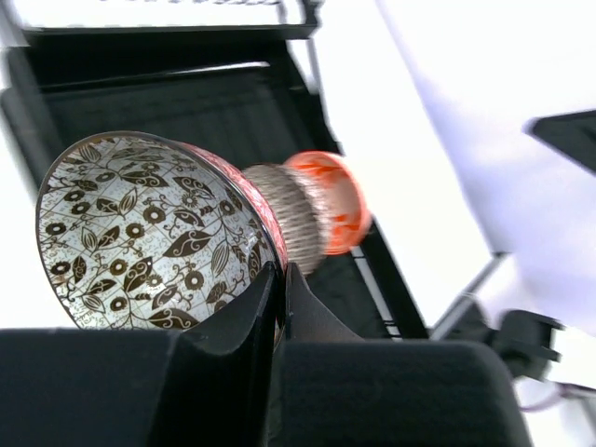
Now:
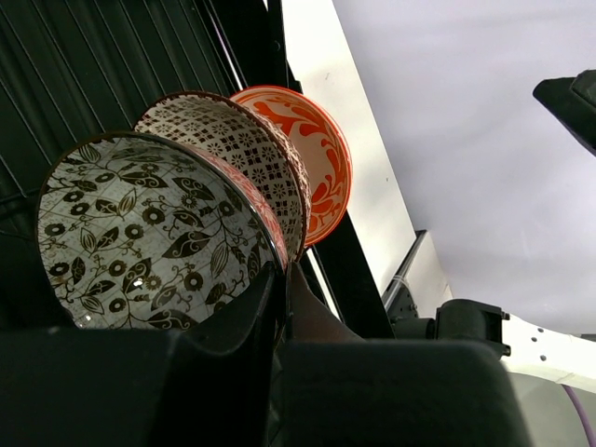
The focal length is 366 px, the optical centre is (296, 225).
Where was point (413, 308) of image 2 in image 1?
[482, 322]
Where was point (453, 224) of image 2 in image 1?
[535, 246]
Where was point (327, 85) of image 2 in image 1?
[393, 130]
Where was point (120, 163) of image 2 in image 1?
moved
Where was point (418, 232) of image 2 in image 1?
[496, 253]
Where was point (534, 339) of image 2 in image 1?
[591, 349]
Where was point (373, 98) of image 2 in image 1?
[444, 133]
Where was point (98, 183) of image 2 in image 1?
moved
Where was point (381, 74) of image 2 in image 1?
[449, 113]
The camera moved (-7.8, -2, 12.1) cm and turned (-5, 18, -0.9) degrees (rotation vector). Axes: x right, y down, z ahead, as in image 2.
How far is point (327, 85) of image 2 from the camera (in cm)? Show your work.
In image 1: (393, 130)
Lens distortion: small
Without the rotation = (393, 130) rotated by (5, -18, 0.9) degrees = (278, 99)
Shift in x = 278 - 327 = -49 px
Pixels from centre = 278 - 296 = -18 px
Depth = (focal length * move right - pixels from centre * move ahead) / shift = (366 * (-7.8) - (-18) * 12.1) / (-49) = (-2854.8 - (-217.8)) / (-49) = -2637 / (-49) = 53.8 cm
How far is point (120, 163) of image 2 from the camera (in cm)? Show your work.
In image 1: it moved, so can't triangulate
Depth by eye ~ 15.0 cm
